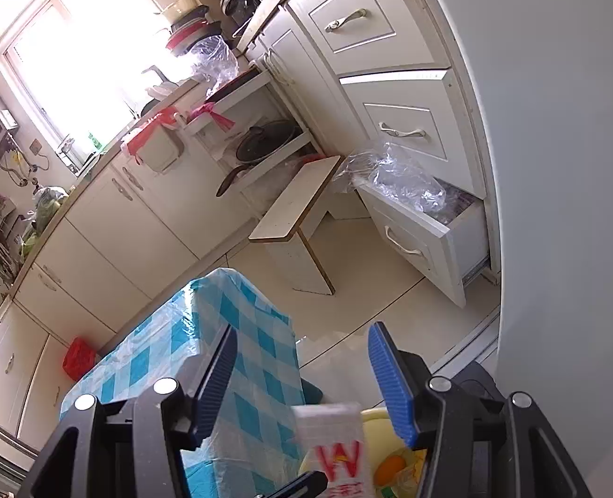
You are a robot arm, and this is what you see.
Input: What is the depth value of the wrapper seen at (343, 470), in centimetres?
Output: 17.7
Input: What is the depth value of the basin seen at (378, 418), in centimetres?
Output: 32.9
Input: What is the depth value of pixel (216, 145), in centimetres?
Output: 103.2
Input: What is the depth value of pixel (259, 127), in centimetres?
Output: 105.2
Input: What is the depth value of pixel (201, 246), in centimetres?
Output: 134.8
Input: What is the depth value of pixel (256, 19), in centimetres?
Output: 60.1
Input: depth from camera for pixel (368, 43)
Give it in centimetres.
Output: 36.7
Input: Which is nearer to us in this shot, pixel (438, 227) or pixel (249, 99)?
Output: pixel (438, 227)
